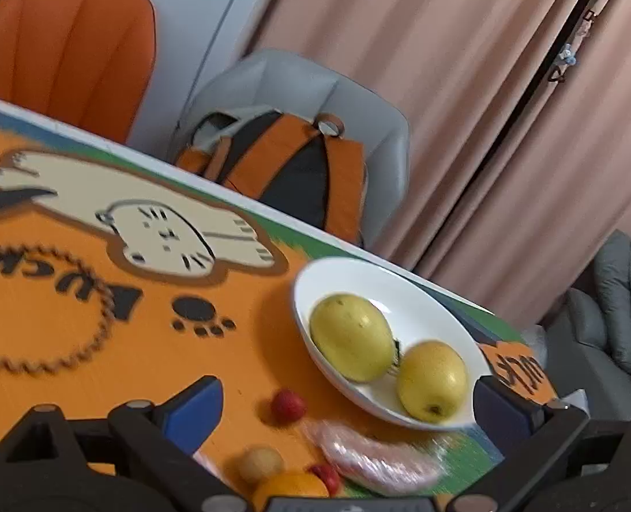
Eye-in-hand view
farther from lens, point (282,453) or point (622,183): Point (622,183)
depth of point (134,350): 27.3 centimetres
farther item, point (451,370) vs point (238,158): Point (238,158)
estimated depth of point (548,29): 128.6 centimetres
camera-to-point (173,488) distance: 6.3 centimetres
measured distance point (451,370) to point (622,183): 192.1 centimetres
